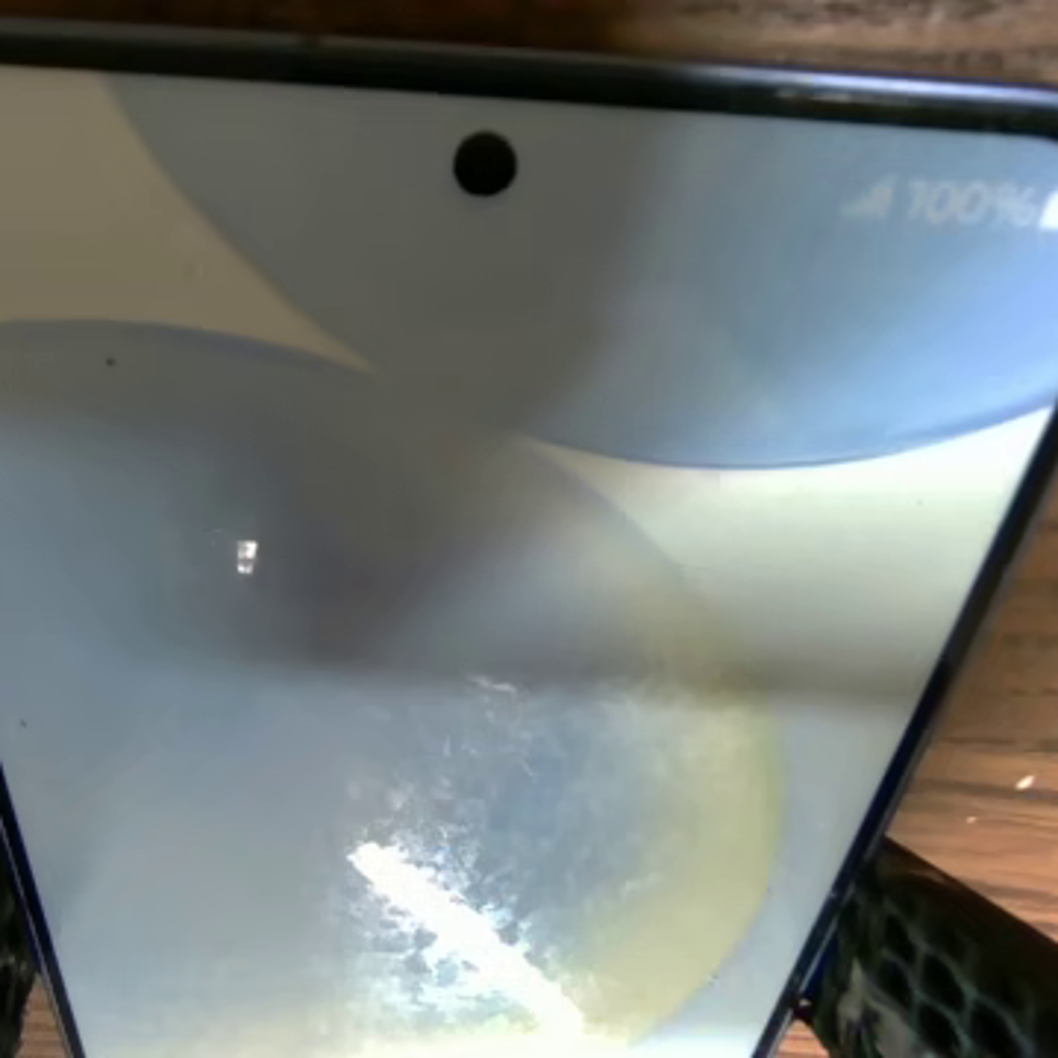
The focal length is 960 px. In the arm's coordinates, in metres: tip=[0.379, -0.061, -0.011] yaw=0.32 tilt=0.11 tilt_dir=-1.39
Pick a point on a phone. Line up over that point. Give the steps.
Phone: pixel (480, 395)
Spot straight below the gripper: (430, 868)
Gap right in the picture ≈ 0.004 m
Gap up in the picture ≈ 0.056 m
Picture right, in the arm's axes = (cos(yaw), sin(yaw)) = (cos(0.32), sin(0.32)) = (0.949, 0.315)
Picture up, in the arm's axes = (-sin(yaw), cos(yaw)) = (-0.315, 0.949)
Move = gap right × picture right + gap up × picture up = 0.004 × (0.949, 0.315) + 0.056 × (-0.315, 0.949) = (-0.014, 0.054) m
New position = tip + move = (0.379, -0.061) + (-0.014, 0.054) = (0.365, -0.007) m
Length of the move = √((-0.014)² + 0.054²) = 0.056 m
Lined up before moving (within 0.02 m)? 0.056 ≥ 0.02, so no
